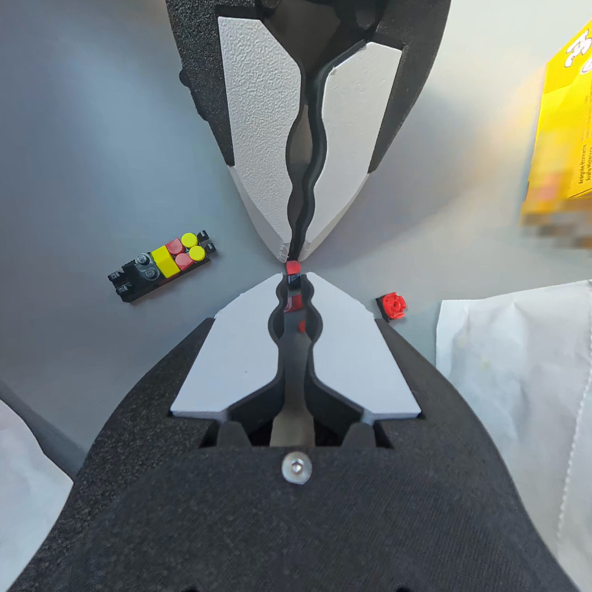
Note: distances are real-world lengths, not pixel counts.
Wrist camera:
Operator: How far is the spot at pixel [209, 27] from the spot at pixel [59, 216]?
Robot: around 12.3 centimetres
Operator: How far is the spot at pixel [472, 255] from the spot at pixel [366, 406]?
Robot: around 15.3 centimetres
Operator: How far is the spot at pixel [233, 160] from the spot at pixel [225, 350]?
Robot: around 7.3 centimetres
